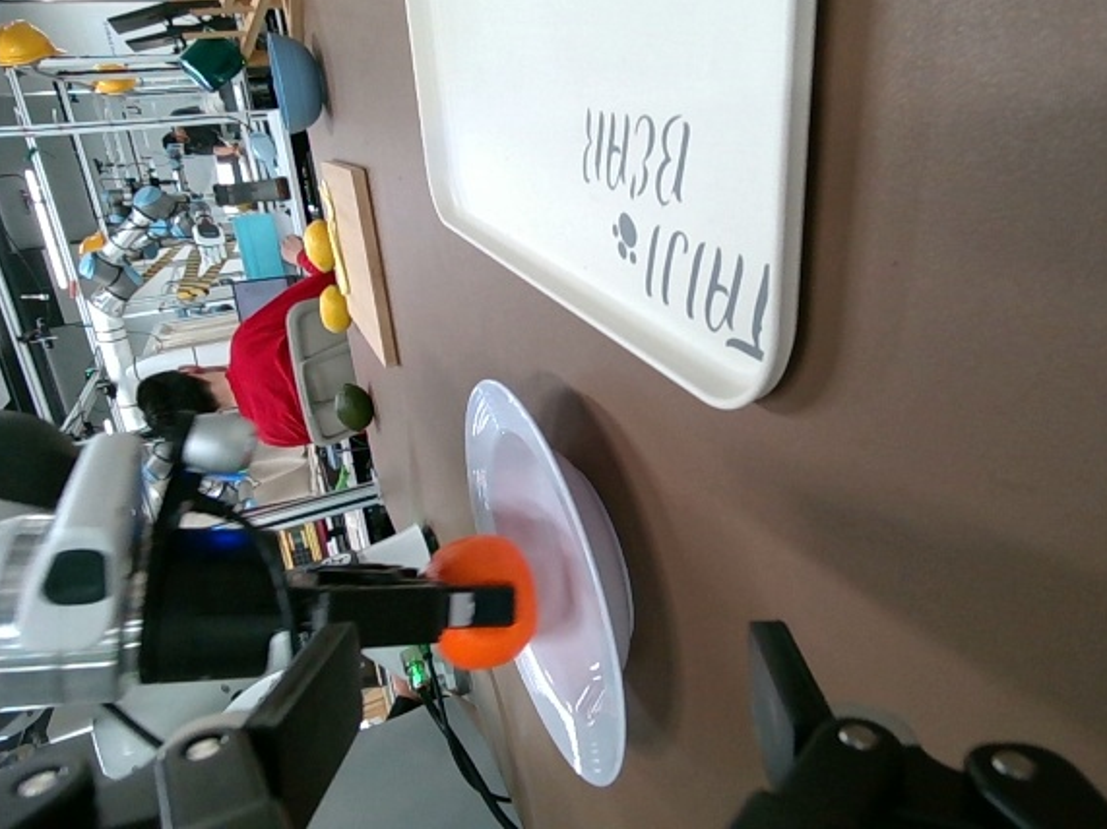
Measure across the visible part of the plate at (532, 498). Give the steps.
Actual size ≈ 18.9 cm
Edge pixels: (506, 389), (616, 774)
Apparent size = √((616 − 506)² + (774 − 389)²) = 400 px
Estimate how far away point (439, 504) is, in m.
0.87
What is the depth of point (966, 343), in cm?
16.3
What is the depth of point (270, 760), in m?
0.11
